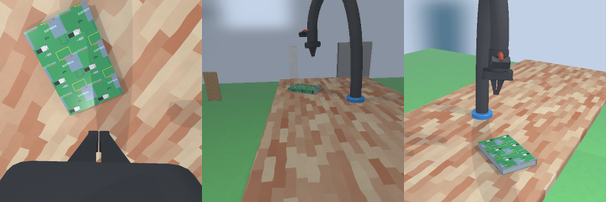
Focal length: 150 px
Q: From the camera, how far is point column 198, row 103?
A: 35.1 centimeters
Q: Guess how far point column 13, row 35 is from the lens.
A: 27.9 centimeters
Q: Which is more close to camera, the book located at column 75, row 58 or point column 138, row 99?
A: the book located at column 75, row 58
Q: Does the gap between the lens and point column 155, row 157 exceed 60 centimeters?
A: no
